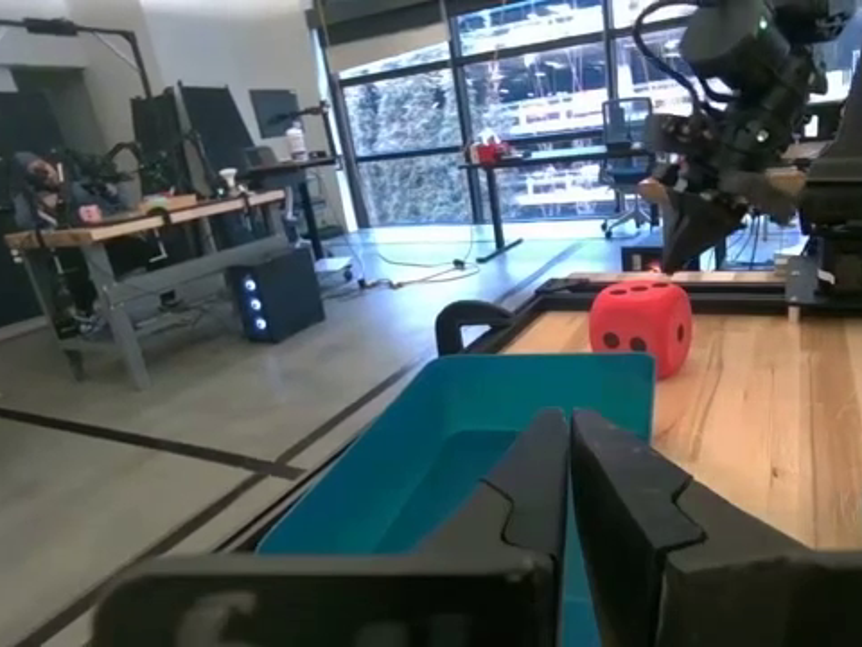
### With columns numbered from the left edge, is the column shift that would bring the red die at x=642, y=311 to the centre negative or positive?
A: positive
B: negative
B: negative

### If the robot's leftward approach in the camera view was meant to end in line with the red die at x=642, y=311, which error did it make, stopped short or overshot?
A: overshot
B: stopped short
A: overshot

